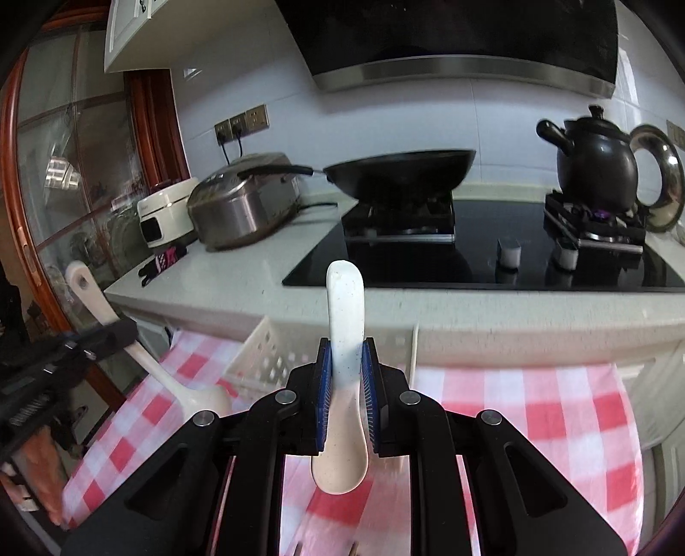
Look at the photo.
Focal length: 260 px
Question: Is the spot at pixel (x=398, y=218) farther from the camera than the spot at pixel (x=341, y=451)? (yes/no)
Answer: yes

Question: dist the spot at pixel (x=300, y=138) to the spot at pixel (x=331, y=143)?
Answer: 110 mm

Question: Is the spot at pixel (x=300, y=138) more distant from the camera than 500 mm? (yes/no)
Answer: yes

Question: By what amount is the spot at pixel (x=331, y=143) deeper than the spot at pixel (x=530, y=332)?
Answer: 527 mm

Question: What's the distance from my viewpoint to the spot at pixel (x=499, y=289)?
Answer: 298 mm

Question: Please tell me the depth of the spot at pixel (x=548, y=408) as seen from the camera.
Answer: 225 mm

Question: Quick check: how far is the spot at pixel (x=530, y=332) from the spot at pixel (x=499, y=289)?
Answer: 79 mm

